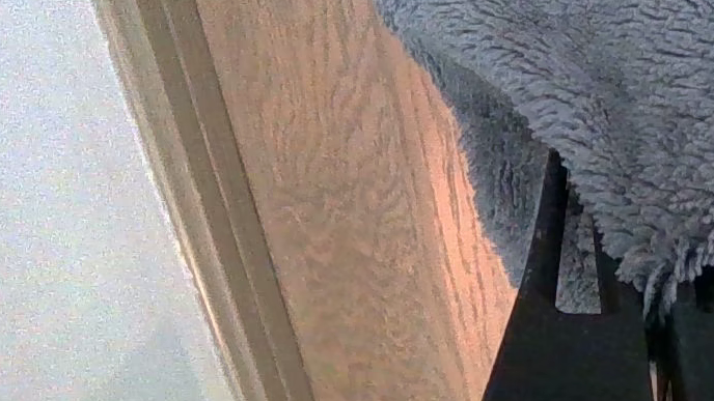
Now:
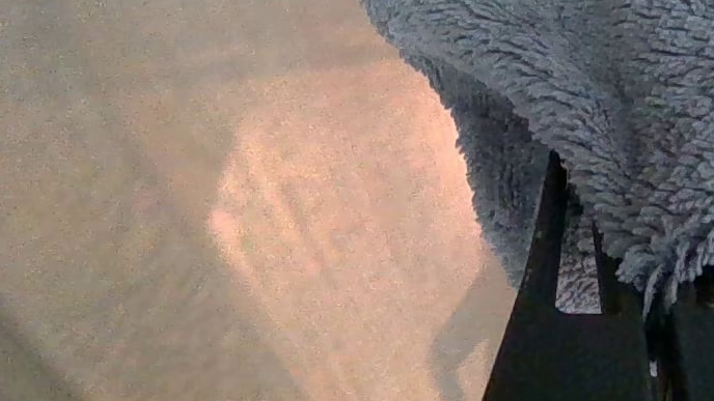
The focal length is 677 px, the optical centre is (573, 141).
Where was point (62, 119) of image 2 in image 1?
[340, 10]
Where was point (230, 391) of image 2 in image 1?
[397, 319]
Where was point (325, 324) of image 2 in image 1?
[496, 278]
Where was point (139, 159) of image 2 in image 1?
[387, 61]
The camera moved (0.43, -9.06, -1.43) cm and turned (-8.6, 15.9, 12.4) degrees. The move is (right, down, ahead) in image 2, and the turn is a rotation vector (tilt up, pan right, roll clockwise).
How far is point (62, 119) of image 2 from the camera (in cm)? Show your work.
In image 1: (340, 10)
Lens distortion: small
Corrected for the turn = (340, 10) rotated by (8.6, -15.9, -12.4) degrees = (45, -42)
Parallax in y = -42 - 119 = -161 px
Pixels from centre = -42 - 141 = -183 px
Depth = (focal length × move down - pixels from centre × move ahead) / parallax = (677 × (-9.06) - (-183) × (-1.43)) / (-161) = (-6133.62 - 261.69) / (-161) = -6395.31 / (-161) = 39.7 cm
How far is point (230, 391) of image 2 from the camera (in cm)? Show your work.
In image 1: (397, 319)
Lens distortion: small
Corrected for the turn = (397, 319) rotated by (8.6, -15.9, -12.4) degrees = (223, 285)
Parallax in y = 285 - 391 = -106 px
Pixels from centre = 285 - 141 = 144 px
Depth = (focal length × move down - pixels from centre × move ahead) / parallax = (677 × (-9.06) - 144 × (-1.43)) / (-106) = (-6133.62 - (-205.92)) / (-106) = -5927.7 / (-106) = 55.9 cm
